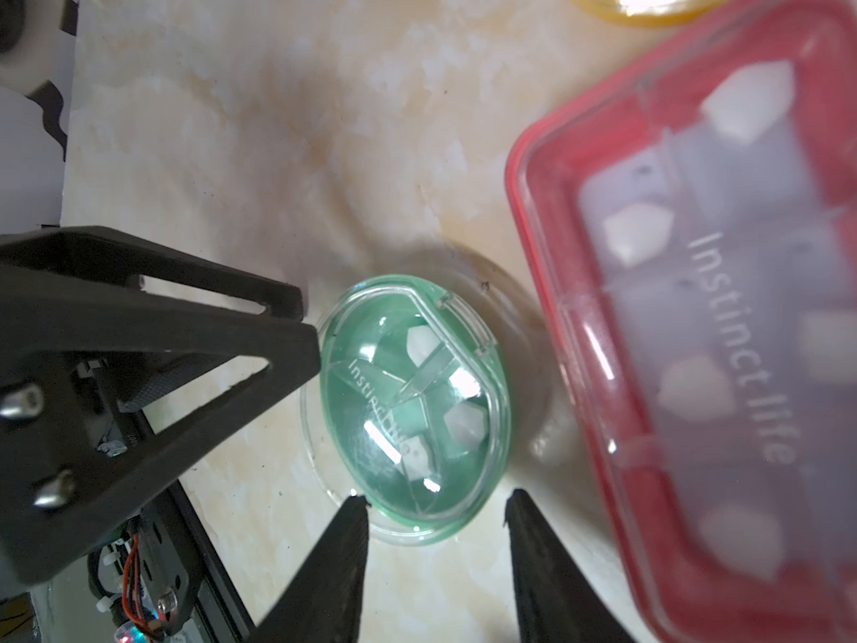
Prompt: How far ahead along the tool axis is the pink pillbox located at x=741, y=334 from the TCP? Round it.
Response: around 1 cm

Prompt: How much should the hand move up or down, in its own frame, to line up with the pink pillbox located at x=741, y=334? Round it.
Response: up 5 cm

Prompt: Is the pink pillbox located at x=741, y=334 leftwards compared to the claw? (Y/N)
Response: N

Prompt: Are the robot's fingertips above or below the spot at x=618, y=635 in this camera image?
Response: above

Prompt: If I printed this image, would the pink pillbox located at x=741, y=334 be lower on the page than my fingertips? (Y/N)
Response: N

